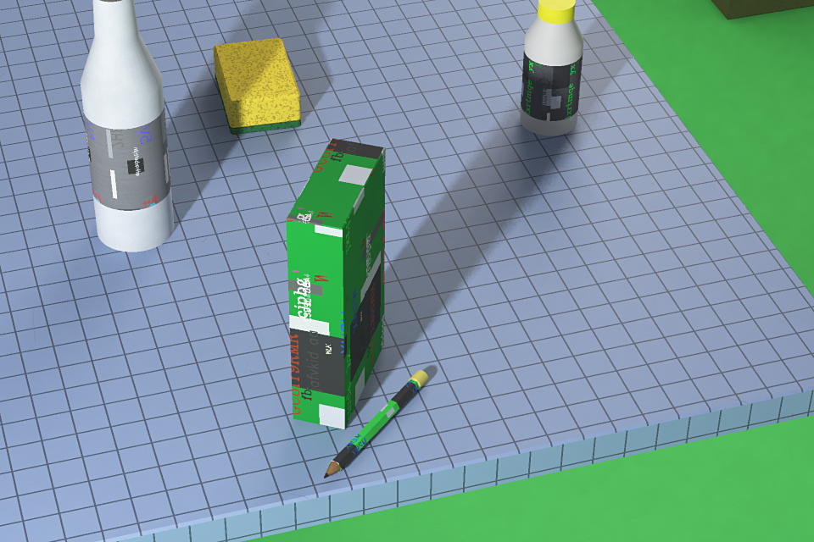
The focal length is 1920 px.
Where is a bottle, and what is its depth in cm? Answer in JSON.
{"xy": [552, 69], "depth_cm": 156.5}
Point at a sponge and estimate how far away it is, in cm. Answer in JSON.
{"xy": [257, 85], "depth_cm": 160.0}
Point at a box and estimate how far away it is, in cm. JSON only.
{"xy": [337, 281], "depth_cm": 124.5}
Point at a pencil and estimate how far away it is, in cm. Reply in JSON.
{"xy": [376, 423], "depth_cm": 132.0}
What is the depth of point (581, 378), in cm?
137.2
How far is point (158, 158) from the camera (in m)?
1.44
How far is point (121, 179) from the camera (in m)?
1.44
